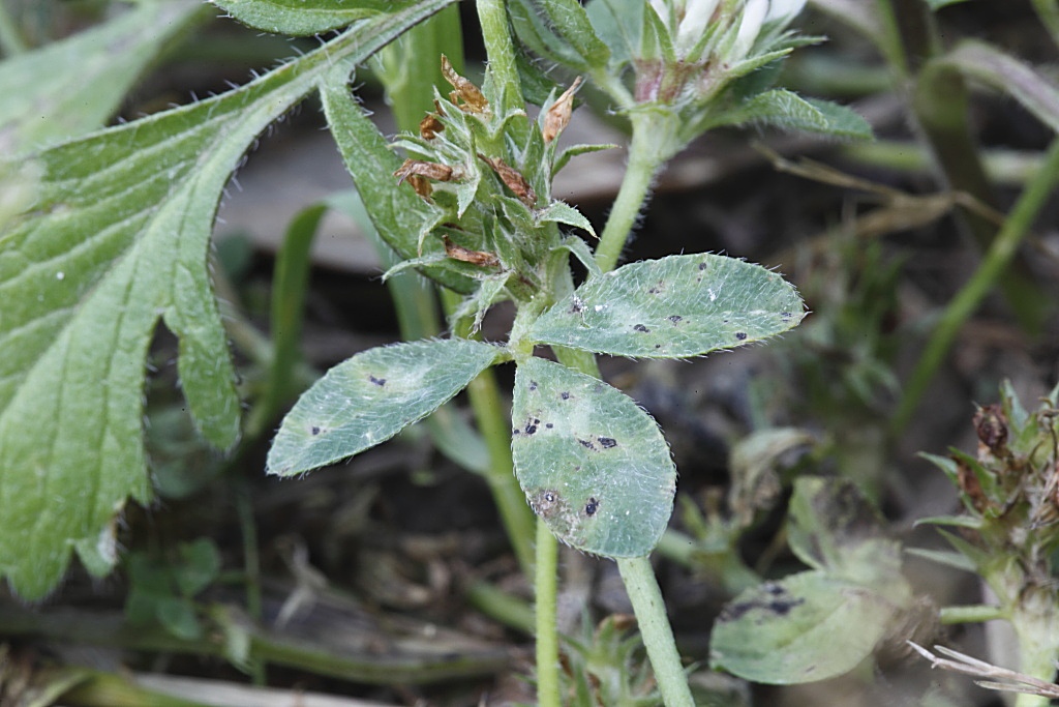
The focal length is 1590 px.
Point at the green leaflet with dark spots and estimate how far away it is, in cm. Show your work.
Position in the image: (672, 308)
Opposite edges: (531, 327), (799, 298)
Span in the image = sqrt((799 - 531)^2 + (327 - 298)^2) = 270 px
True span ≈ 1.1 cm
Distance from the camera = focal length * true span / span in the image = 1590 * 1.1 / 270 = 6.5 cm
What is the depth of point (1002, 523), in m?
0.070
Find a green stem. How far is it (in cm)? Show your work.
Position in the image: (497, 452)
Opposite edges: (451, 292), (532, 576)
Span in the image = sqrt((532 - 451)^2 + (576 - 292)^2) = 295 px
True span ≈ 1.7 cm
Distance from the camera = focal length * true span / span in the image = 1590 * 1.7 / 295 = 9.2 cm
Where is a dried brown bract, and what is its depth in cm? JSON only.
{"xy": [561, 113], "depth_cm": 6.6}
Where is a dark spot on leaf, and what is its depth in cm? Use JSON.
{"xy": [763, 604], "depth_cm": 7.6}
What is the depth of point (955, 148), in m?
0.104
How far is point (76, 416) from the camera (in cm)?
8.2
